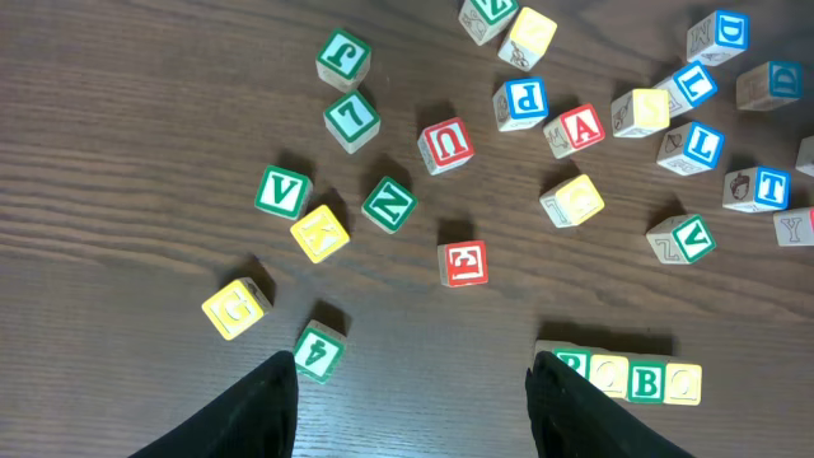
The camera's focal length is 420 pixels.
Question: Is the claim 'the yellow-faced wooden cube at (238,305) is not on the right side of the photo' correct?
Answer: yes

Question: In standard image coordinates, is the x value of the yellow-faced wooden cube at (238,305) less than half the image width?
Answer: yes

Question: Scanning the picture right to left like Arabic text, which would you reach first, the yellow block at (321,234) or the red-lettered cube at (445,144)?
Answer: the red-lettered cube

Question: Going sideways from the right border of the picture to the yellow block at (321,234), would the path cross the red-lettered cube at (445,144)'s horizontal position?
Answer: yes

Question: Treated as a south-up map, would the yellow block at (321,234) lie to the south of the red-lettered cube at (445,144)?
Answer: no

